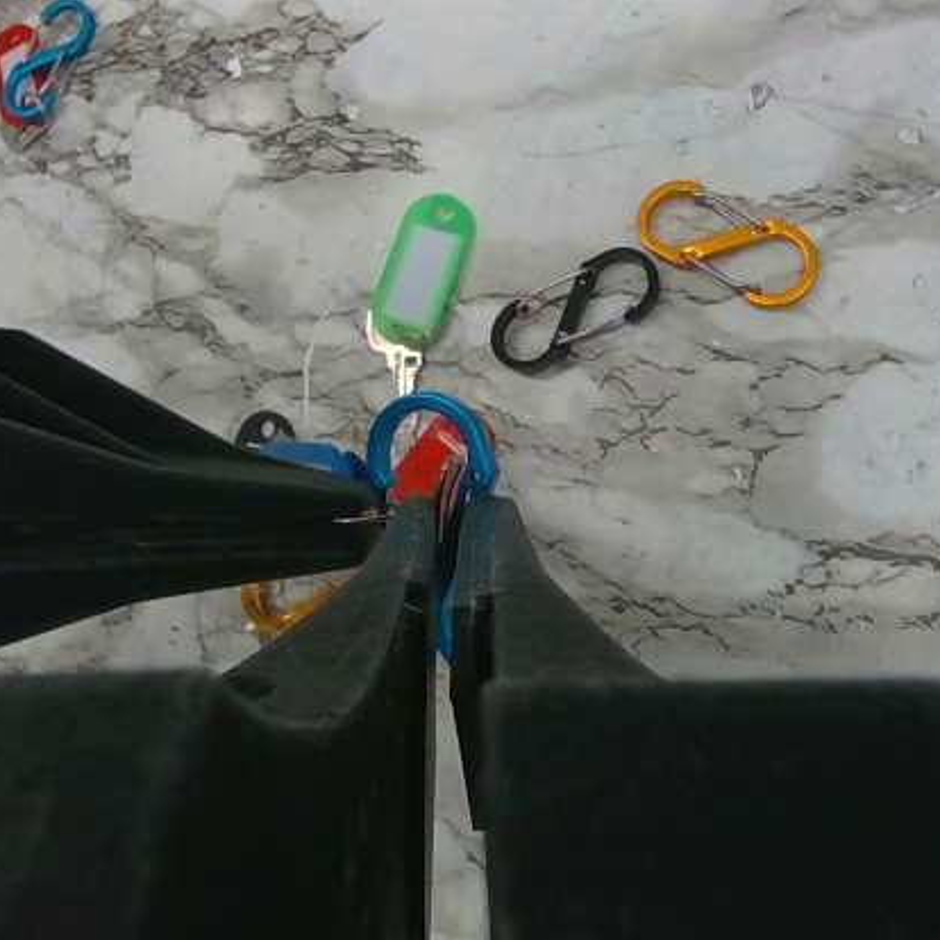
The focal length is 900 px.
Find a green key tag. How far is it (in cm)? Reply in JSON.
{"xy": [421, 271], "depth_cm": 27.1}
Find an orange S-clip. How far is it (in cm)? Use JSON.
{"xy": [750, 232], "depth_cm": 23.7}
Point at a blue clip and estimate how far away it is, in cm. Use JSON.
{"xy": [32, 112], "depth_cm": 34.5}
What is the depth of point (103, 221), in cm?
33.1
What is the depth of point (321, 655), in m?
0.081
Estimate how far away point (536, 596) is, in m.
0.097
